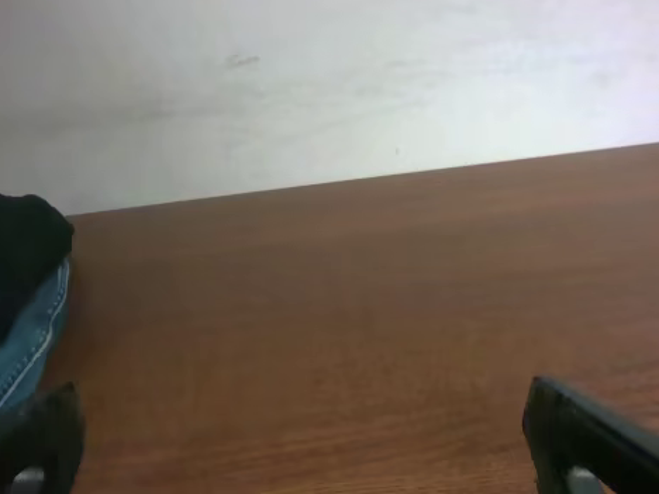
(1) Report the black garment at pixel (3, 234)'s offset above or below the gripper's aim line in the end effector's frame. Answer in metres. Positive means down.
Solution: 0.079
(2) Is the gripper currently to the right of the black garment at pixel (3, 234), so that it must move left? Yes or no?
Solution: yes
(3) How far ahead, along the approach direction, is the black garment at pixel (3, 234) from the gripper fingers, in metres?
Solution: 0.251
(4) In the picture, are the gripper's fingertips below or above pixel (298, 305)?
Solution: below
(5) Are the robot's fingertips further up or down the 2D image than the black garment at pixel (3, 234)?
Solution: down
